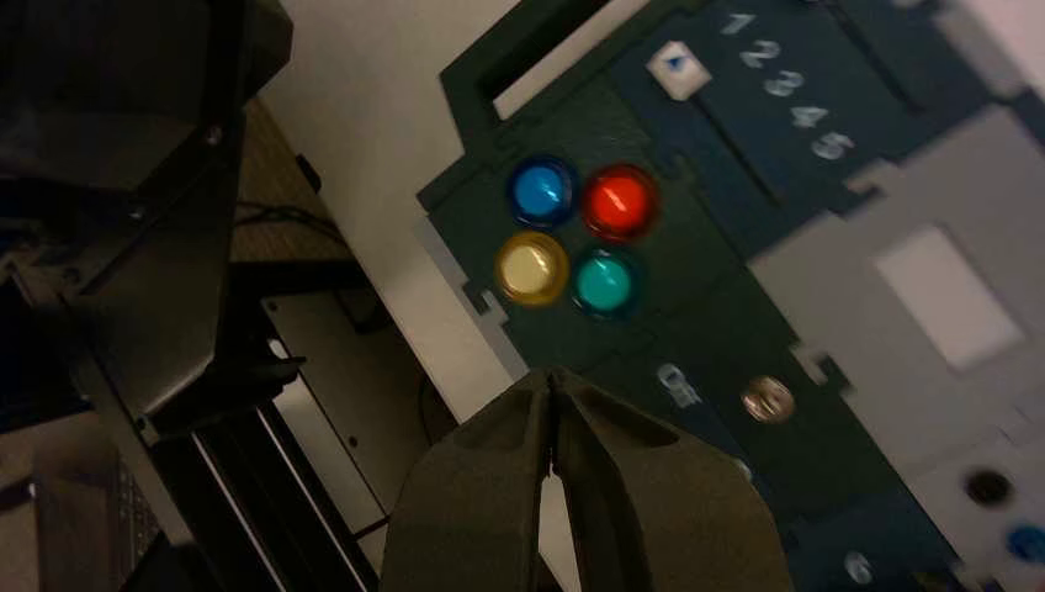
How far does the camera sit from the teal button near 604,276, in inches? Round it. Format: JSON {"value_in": 8}
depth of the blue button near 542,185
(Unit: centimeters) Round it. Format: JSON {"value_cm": 22}
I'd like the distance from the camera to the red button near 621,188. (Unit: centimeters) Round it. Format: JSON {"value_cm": 21}
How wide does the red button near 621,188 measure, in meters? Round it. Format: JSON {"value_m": 0.03}
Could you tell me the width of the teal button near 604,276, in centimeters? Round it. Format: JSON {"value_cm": 2}
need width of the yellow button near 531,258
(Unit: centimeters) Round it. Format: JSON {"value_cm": 3}
